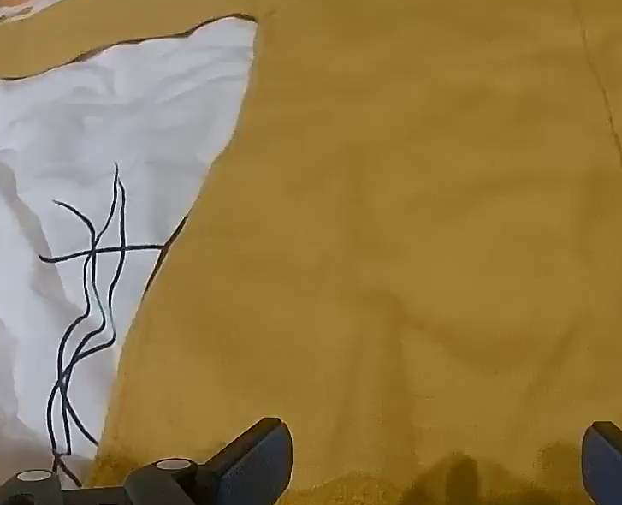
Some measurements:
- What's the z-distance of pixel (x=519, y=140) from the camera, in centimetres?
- From where the picture was taken, pixel (x=519, y=140) is about 27.7cm away.
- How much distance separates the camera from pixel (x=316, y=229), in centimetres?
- Pixel (x=316, y=229) lies at roughly 26.3cm from the camera.
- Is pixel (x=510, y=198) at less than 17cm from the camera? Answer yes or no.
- no
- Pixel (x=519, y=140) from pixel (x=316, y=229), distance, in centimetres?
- Taking depth into account, pixel (x=519, y=140) and pixel (x=316, y=229) are 10.2cm apart.
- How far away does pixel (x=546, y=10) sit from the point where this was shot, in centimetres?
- In this image, the depth of pixel (x=546, y=10) is roughly 34.7cm.
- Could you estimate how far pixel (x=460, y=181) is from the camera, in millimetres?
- From the viewpoint of this photo, pixel (x=460, y=181) is 267mm away.
